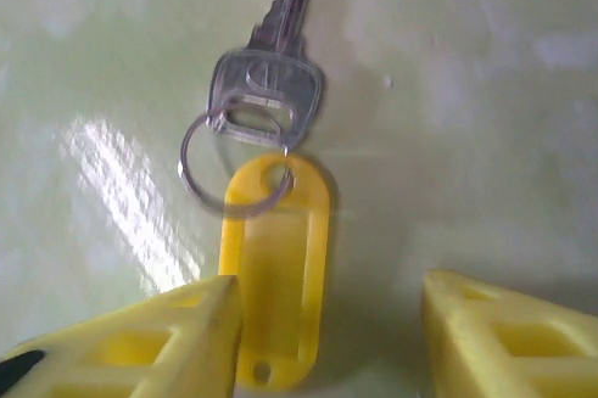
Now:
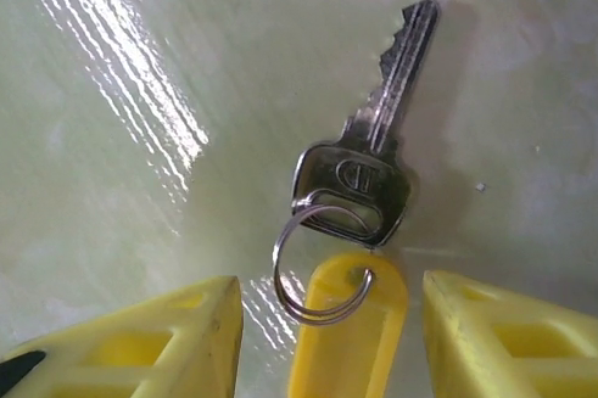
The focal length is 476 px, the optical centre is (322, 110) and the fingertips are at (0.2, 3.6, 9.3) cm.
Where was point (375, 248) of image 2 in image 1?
[290, 148]
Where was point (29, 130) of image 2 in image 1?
out of view
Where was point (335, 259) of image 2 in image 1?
[252, 163]
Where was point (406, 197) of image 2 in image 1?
[314, 90]
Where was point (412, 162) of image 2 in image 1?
[317, 59]
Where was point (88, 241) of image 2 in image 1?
[18, 179]
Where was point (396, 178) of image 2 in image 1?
[302, 71]
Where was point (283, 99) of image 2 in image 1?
[198, 21]
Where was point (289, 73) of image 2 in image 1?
out of view
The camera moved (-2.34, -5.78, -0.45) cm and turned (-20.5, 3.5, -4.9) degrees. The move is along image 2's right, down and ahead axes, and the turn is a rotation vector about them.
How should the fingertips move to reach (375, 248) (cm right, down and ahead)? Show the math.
In image 1: (290, 148)
Lens distortion: small
Corrected for the turn = (290, 148) rotated by (20.5, -3.5, 4.9) degrees = (263, -30)
Shift in y = -30 - 248 = -278 px
Pixels from centre = -30 - 110 = -140 px
Depth = (focal length × move down - pixels from centre × move ahead) / shift = (476 × (-5.78) - (-140) × (-0.45)) / (-278) = (-2751.28 - 63) / (-278) = -2814.28 / (-278) = 10.1 cm
Right of the camera = (x - centre x) × depth / focal length = (375 - 322) × 10.1 / 476 = 1.1 cm
Down from the camera = (y - centre y) × depth / focal length = (248 - 110) × 10.1 / 476 = 2.9 cm
From the fingertips = (right, down, depth) - fingertips = (1.1, 2.9, 10.1) - (0.2, 3.6, 9.3) = (0.9, -0.7, 0.8) cm
Between the fingers? maybe
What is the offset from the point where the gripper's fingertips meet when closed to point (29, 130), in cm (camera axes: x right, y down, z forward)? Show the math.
In image 1: out of view, so can't triangulate
Depth ≈ 10.1 cm
Right of the camera = (x - centre x) × depth / focal length = (29 - 322) × 10.1 / 476 = -6.2 cm
Down from the camera = (y - centre y) × depth / focal length = (130 - 110) × 10.1 / 476 = 0.4 cm
From the fingertips = (right, down, depth) - fingertips = (-6.2, 0.4, 10.1) - (0.2, 3.6, 9.3) = (-6.4, -3.2, 0.8) cm
Between the fingers? no
